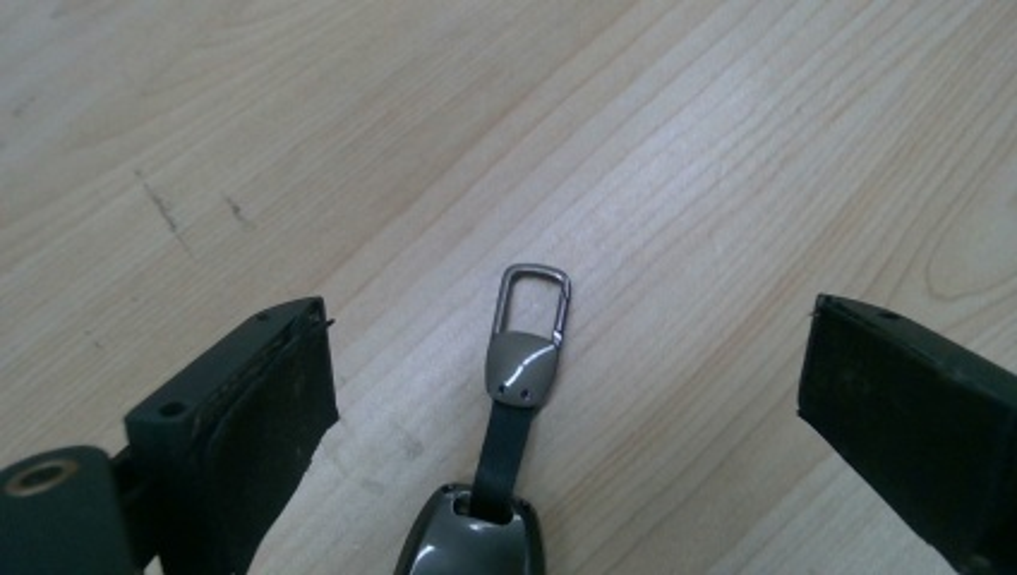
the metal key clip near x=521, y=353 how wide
2.2 cm.
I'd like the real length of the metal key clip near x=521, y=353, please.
4.3 cm.
